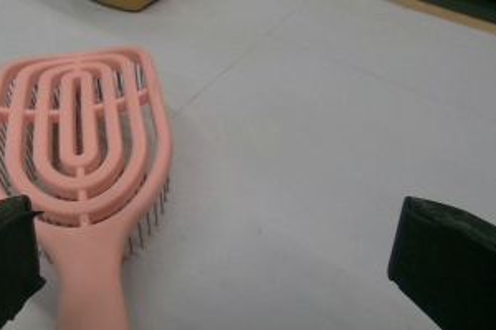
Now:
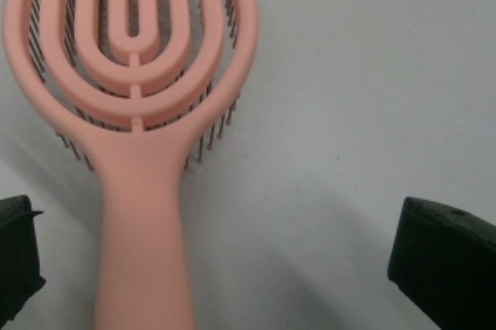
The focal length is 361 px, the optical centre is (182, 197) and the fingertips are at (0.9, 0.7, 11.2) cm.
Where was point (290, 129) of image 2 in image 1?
[217, 212]
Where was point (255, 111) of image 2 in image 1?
[188, 200]
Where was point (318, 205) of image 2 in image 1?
[247, 271]
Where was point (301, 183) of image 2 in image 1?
[231, 255]
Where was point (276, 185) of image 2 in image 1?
[210, 259]
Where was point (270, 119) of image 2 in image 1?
[200, 205]
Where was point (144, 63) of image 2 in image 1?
[89, 173]
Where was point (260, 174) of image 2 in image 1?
[195, 250]
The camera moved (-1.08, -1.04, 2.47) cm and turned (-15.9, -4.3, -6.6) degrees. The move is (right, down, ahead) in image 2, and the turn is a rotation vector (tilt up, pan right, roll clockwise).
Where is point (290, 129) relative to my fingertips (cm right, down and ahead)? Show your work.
Match in image 1: (217, 212)
Lens distortion: small
With the camera's turn undone = (217, 212) rotated by (15.9, 4.3, 6.6) degrees = (250, 116)
Shift in x = 250 - 290 = -40 px
Pixels from centre = 250 - 182 = 68 px
Depth = (focal length * move right - pixels from centre * move ahead) / shift = (361 * (-1.08) - 68 * 2.47) / (-40) = (-389.88 - 167.96) / (-40) = -557.84 / (-40) = 13.9 cm
Right of the camera = (x - centre x) * depth / focal length = (290 - 182) * 13.9 / 361 = 4.2 cm
Down from the camera = (y - centre y) * depth / focal length = (129 - 197) * 13.9 / 361 = -2.6 cm
From the fingertips = (right, down, depth) - fingertips = (4.2, -2.6, 13.9) - (0.9, 0.7, 11.2) = (3.3, -3.3, 2.7) cm
Between the fingers? no
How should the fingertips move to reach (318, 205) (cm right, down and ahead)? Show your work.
Match in image 1: (247, 271)
Lens distortion: small
With the camera's turn undone = (247, 271) rotated by (15.9, 4.3, 6.6) degrees = (271, 179)
Shift in x = 271 - 318 = -47 px
Pixels from centre = 271 - 182 = 89 px
Depth = (focal length * move right - pixels from centre * move ahead) / shift = (361 * (-1.08) - 89 * 2.47) / (-47) = (-389.88 - 219.83) / (-47) = -609.71 / (-47) = 13.0 cm
Right of the camera = (x - centre x) * depth / focal length = (318 - 182) * 13.0 / 361 = 4.9 cm
Down from the camera = (y - centre y) * depth / focal length = (205 - 197) * 13.0 / 361 = 0.3 cm
From the fingertips = (right, down, depth) - fingertips = (4.9, 0.3, 13.0) - (0.9, 0.7, 11.2) = (4.0, -0.4, 1.8) cm
Between the fingers? no
